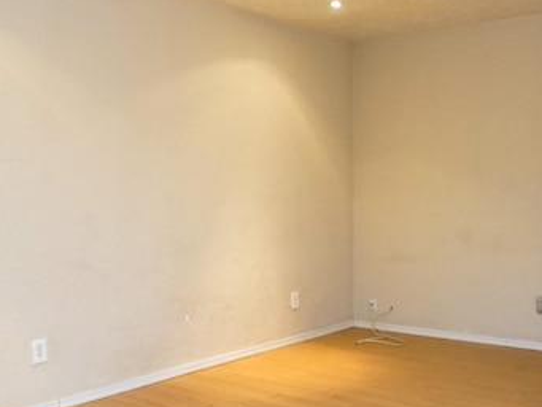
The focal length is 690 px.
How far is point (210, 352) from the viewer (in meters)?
4.67

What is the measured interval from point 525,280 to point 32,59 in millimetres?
3665

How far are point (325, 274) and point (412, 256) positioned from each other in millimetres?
735

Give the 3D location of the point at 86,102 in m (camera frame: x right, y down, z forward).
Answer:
(-1.02, -0.56, 3.94)

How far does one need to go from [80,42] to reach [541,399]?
3.23 m

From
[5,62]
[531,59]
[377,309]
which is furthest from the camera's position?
[377,309]

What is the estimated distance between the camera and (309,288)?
551 cm

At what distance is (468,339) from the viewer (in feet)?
17.5

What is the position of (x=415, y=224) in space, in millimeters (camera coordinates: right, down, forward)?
(1189, 176, 5618)

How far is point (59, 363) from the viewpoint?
3.83 metres

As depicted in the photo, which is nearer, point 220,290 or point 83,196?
point 83,196

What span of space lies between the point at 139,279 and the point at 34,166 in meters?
0.94

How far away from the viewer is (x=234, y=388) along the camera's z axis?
412cm

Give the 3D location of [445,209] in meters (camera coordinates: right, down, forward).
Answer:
(1.40, 0.05, 5.45)

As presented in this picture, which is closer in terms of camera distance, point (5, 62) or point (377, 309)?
point (5, 62)

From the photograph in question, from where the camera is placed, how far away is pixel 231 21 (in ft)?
15.7

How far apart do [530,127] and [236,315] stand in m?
2.55

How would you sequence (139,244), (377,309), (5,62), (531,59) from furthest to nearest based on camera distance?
(377,309), (531,59), (139,244), (5,62)

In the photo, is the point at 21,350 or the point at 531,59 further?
the point at 531,59

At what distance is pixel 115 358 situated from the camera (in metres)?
4.11

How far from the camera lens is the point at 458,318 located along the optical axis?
539 centimetres

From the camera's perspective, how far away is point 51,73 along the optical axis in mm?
3781

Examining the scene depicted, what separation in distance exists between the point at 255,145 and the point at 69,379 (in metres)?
2.03
